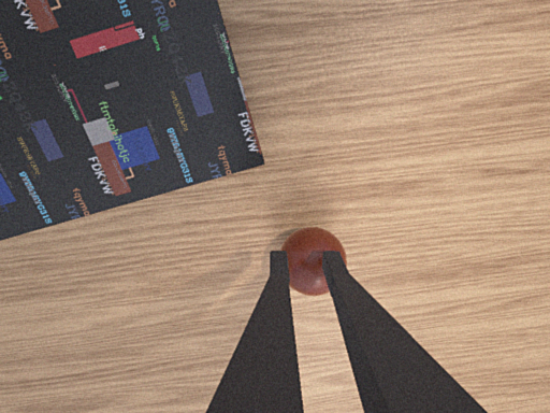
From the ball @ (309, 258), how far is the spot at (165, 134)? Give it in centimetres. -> 10.9
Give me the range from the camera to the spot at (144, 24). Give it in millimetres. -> 163
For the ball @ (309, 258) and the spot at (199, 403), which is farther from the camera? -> spot at (199, 403)
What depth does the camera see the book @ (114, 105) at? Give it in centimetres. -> 17.4
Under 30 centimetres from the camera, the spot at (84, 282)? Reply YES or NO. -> YES
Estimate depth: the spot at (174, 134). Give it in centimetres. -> 18.1
